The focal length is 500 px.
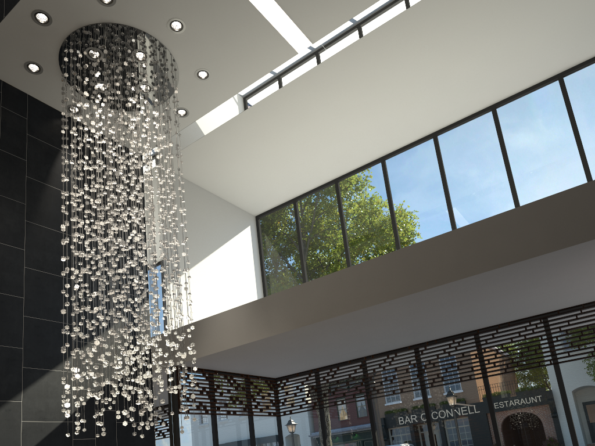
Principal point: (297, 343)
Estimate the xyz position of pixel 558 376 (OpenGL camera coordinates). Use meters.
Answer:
(3.21, -0.41, -6.18)

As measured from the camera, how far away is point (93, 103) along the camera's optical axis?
6239 millimetres

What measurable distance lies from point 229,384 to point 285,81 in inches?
168

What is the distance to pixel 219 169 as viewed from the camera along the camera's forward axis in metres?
7.87

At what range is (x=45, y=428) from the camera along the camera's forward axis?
5.22 metres

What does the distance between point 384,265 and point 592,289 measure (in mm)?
2399

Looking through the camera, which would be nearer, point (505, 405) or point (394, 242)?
point (505, 405)

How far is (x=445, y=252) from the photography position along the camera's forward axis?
15.8ft

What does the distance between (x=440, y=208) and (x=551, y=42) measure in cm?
233

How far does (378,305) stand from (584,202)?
2012mm

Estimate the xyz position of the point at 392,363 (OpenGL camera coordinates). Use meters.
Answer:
(1.42, -0.30, -7.48)

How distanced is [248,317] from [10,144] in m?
3.29

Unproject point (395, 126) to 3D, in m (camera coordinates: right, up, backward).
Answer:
(1.44, 3.18, -7.34)

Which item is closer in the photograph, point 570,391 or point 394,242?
point 570,391

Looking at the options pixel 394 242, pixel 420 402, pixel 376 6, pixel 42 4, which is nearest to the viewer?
pixel 42 4

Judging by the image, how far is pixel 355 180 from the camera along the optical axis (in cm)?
830

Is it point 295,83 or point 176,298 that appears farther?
point 295,83

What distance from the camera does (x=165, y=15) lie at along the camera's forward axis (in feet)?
17.0

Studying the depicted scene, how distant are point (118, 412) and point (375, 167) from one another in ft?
18.9

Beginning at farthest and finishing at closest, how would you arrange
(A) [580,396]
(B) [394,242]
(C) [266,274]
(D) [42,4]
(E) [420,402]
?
(C) [266,274] > (B) [394,242] > (E) [420,402] > (A) [580,396] > (D) [42,4]

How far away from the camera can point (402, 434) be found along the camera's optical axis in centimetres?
724

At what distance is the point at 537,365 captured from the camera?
6.35m

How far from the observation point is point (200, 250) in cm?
792
